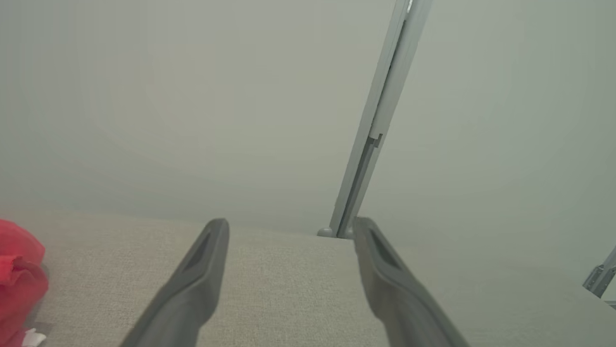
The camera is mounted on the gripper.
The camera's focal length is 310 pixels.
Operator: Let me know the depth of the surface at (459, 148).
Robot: About 79.3 cm
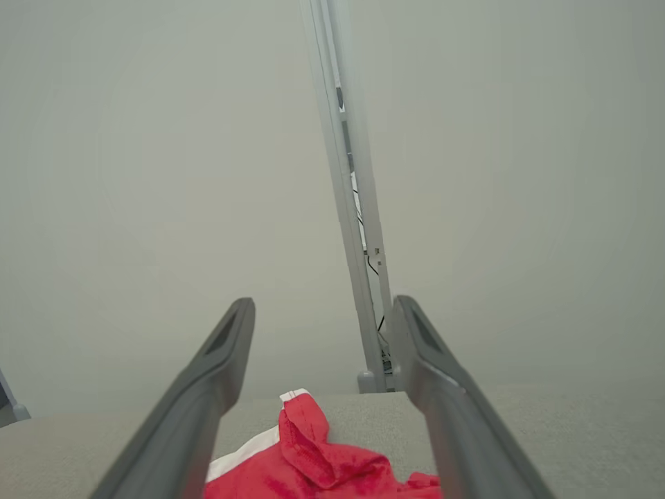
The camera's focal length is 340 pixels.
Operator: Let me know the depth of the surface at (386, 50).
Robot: About 58.8 cm
